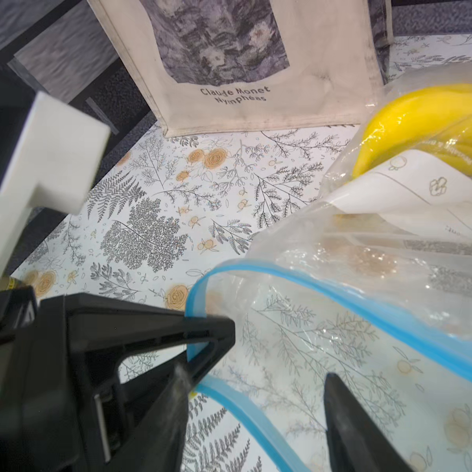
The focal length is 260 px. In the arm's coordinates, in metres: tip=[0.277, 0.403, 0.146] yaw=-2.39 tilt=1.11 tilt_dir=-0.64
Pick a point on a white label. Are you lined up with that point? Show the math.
White label: at (419, 194)
Where the gripper would land if it went straight down: (314, 414)
Offset right in the picture ≈ 0.095 m
Offset up in the picture ≈ 0.109 m
Picture right, in the arm's axes = (cos(yaw), sin(yaw)) = (cos(-2.39), sin(-2.39)) = (-0.731, -0.683)
Picture up, in the arm's axes = (-sin(yaw), cos(yaw)) = (0.683, -0.731)
Move = offset right × picture right + offset up × picture up = 0.095 × (-0.731, -0.683) + 0.109 × (0.683, -0.731) = (0.005, -0.145) m
New position = tip + move = (0.277, 0.403) + (0.005, -0.145) = (0.282, 0.258) m
Length of the move = √(0.005² + (-0.145)²) = 0.145 m
Lined up (within 0.02 m)? 0.145 ≥ 0.02, so no
